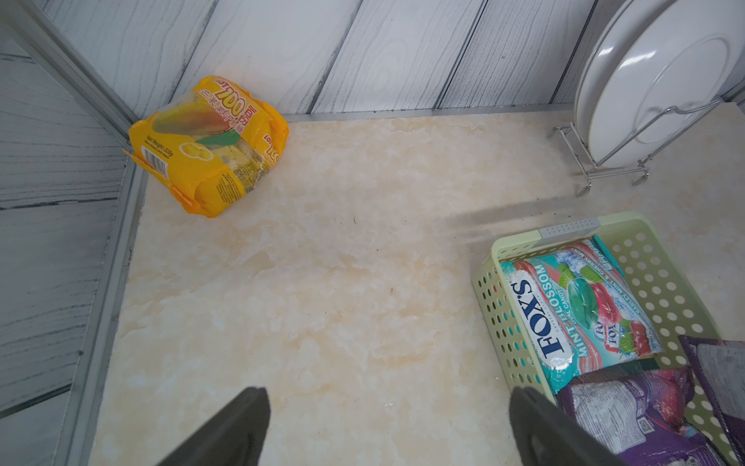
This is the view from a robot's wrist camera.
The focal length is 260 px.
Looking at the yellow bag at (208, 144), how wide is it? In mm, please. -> 153
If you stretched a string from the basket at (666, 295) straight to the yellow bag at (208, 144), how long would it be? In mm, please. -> 574
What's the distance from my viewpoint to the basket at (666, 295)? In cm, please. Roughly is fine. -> 30
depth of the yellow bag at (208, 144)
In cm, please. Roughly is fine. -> 33
